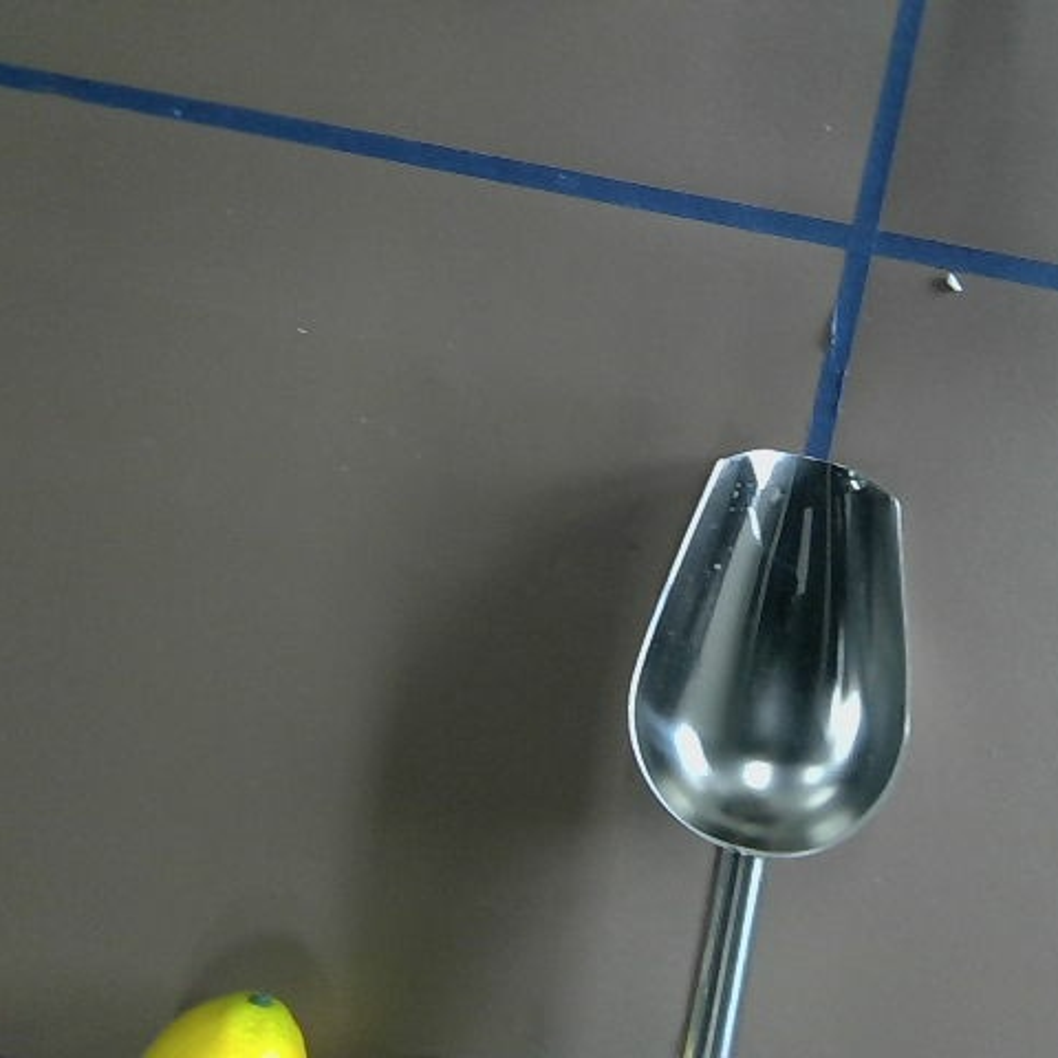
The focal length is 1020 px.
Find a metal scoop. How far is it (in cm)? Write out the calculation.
Pixel: (768, 699)
Edge pixels: (638, 757), (903, 748)
Apparent size = sqrt((903 - 638)**2 + (757 - 748)**2) = 265 px
Physical size ~ 9.4 cm
Depth = focal length * physical size / apparent size = 1020 * 9.4 / 265 = 36.2 cm
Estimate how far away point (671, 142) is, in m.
0.419
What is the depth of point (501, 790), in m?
0.404
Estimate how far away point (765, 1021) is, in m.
0.394
